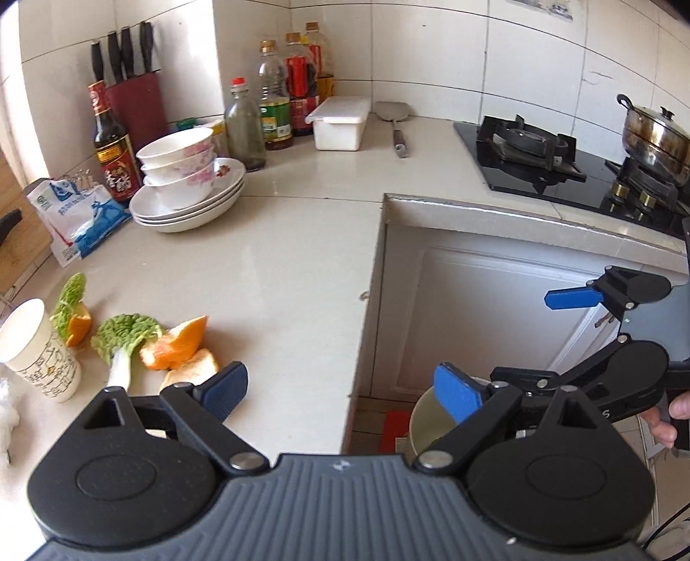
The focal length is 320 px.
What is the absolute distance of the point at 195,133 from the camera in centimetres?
38.8

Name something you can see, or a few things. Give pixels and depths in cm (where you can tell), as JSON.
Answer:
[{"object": "black gas hob", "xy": [531, 156], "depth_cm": 57.2}, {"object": "knife block", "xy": [134, 99], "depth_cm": 41.4}, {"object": "L-shaped stone table", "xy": [302, 242], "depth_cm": 37.1}, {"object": "steel pot", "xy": [656, 134]}]

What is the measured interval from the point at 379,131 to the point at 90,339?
0.709 m

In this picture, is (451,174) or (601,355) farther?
(451,174)

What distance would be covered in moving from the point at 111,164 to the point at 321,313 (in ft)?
1.503

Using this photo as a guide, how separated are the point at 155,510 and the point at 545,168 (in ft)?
2.439

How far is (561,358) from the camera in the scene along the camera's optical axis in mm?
705

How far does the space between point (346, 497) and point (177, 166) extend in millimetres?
406

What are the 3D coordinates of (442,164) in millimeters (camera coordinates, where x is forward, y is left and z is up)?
(548, -188, 235)

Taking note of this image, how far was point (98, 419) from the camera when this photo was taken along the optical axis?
6.8 centimetres

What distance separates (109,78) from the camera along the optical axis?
1.302 feet

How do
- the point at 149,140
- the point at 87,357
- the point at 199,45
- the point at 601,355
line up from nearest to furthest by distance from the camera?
the point at 601,355
the point at 87,357
the point at 199,45
the point at 149,140

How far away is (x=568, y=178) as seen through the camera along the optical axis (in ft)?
1.733

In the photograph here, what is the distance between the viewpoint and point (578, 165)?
0.609 meters

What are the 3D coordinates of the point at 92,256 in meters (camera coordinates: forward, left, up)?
(0.376, 0.375, 0.051)

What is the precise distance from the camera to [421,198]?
455 millimetres

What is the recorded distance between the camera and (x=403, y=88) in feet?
2.564

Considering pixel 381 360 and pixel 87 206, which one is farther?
pixel 381 360
